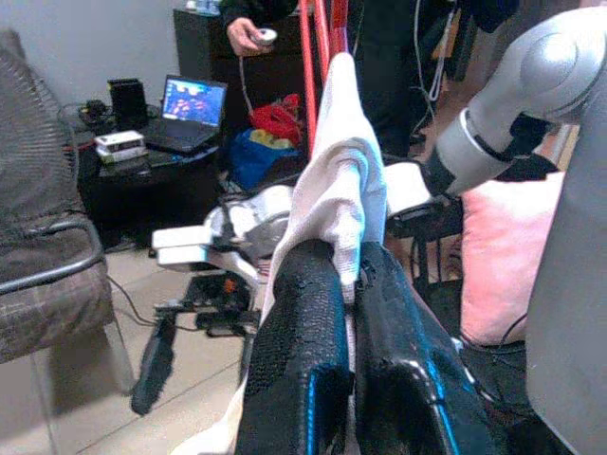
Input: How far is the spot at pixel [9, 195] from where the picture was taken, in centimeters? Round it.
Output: Around 93 centimeters
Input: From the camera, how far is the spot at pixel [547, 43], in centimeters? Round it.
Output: Around 28 centimeters
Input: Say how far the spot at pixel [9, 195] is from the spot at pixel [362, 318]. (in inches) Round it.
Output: Around 45 inches
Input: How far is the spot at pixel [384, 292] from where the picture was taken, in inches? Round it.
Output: Around 3 inches
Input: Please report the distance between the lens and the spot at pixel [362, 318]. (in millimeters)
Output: Around 66 millimeters
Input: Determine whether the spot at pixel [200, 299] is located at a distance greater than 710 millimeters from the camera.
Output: No
